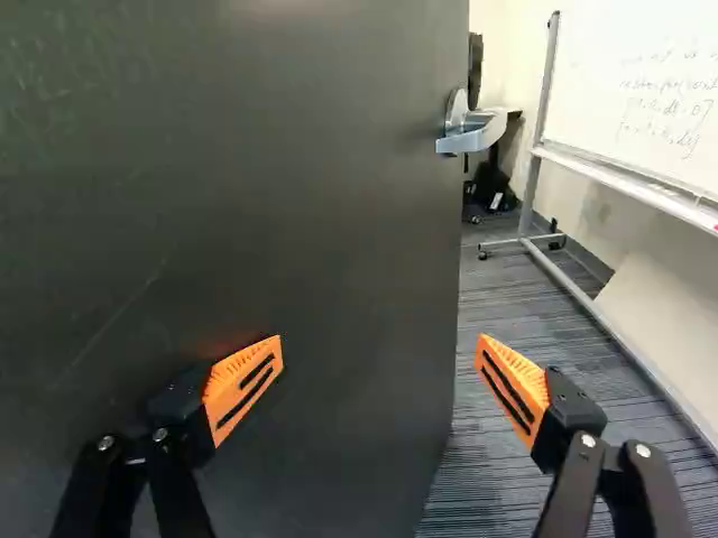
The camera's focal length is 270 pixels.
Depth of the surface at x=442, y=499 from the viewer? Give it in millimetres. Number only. 844
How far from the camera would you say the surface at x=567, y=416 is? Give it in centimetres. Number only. 10.7
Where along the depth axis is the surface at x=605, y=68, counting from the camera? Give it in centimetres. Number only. 96.9
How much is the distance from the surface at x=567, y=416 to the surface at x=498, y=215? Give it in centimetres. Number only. 258.5
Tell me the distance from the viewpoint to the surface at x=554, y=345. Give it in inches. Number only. 48.0
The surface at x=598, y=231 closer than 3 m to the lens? yes
